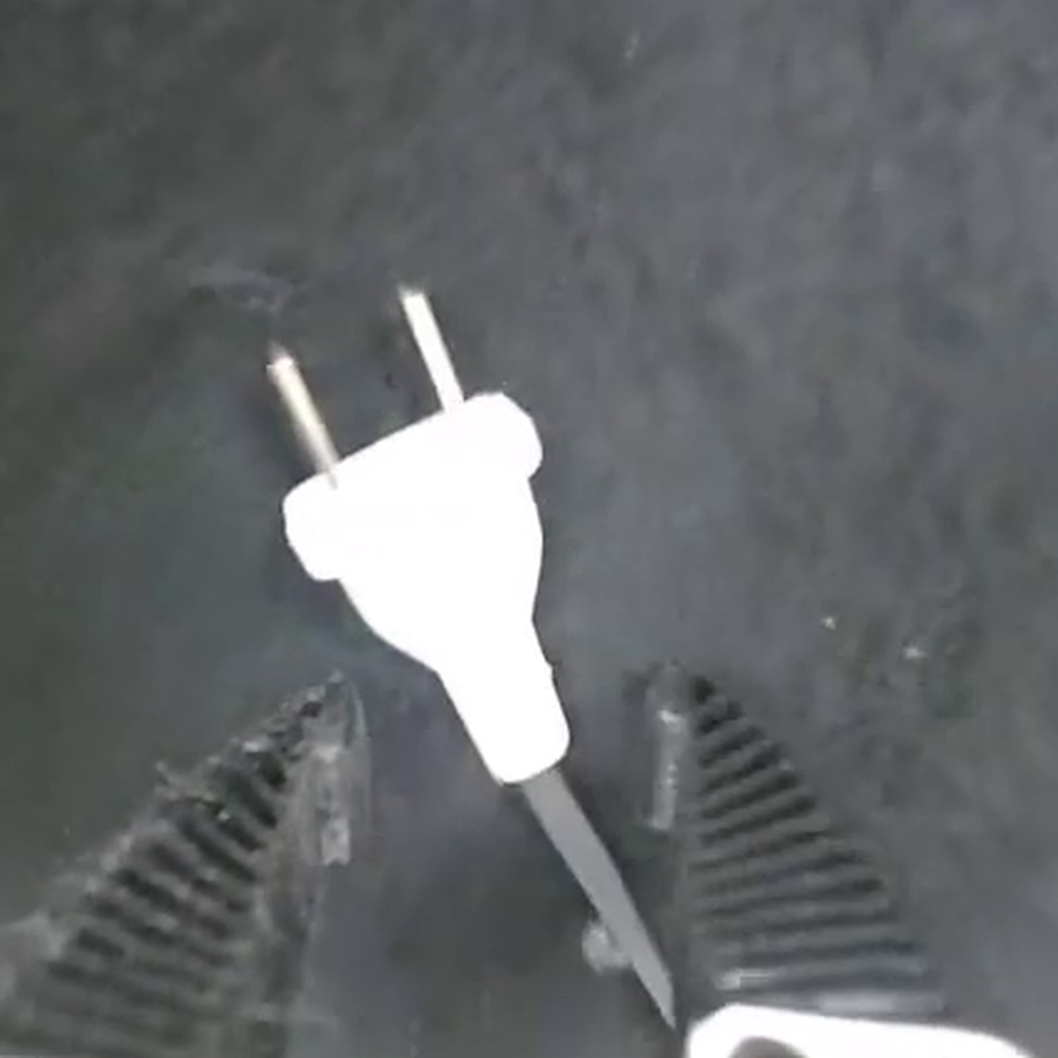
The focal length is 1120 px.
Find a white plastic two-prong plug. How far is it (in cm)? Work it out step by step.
Position in the image: (422, 521)
Opposite edges: (295, 552), (538, 527)
Size in the image = √((538 - 295)² + (552 - 527)²) = 244 px
Real size ≈ 2.5 cm
Distance = focal length × real size / size in the image = 1120 × 2.5 / 244 = 11.5 cm
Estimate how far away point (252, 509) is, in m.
0.113
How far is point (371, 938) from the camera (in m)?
0.134
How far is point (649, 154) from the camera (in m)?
0.100
